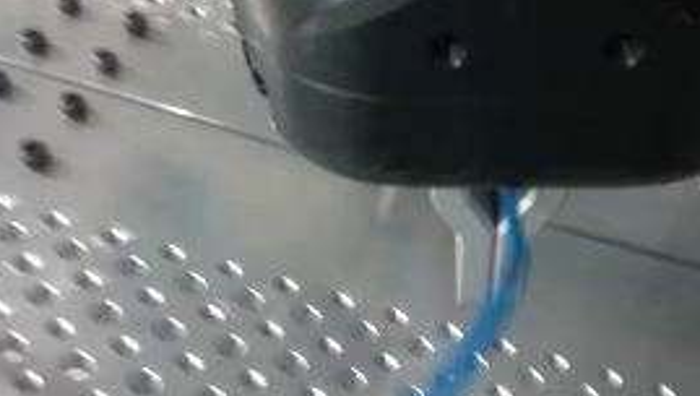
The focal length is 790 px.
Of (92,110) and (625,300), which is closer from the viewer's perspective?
(625,300)

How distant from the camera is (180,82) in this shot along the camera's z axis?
34.7 cm

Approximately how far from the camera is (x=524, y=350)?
0.276 meters

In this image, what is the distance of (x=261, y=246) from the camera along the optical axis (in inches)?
11.43

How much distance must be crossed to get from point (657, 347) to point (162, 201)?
0.191 meters

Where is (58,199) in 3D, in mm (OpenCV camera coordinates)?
(-101, 1, 290)

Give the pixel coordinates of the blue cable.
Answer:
(456, 360)

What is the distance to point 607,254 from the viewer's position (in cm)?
31.8

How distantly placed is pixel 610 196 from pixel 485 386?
0.408ft

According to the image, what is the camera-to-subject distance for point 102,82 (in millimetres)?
338

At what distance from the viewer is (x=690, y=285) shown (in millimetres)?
314

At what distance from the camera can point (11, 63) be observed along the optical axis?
0.336 metres

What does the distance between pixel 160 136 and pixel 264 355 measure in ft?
0.354

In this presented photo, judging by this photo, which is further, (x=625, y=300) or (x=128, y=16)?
(x=128, y=16)

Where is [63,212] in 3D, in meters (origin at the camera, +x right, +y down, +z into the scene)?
(-0.098, 0.005, 0.286)

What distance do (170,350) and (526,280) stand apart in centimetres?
13.4

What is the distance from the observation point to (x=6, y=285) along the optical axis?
10.31 inches

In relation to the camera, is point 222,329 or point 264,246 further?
point 264,246
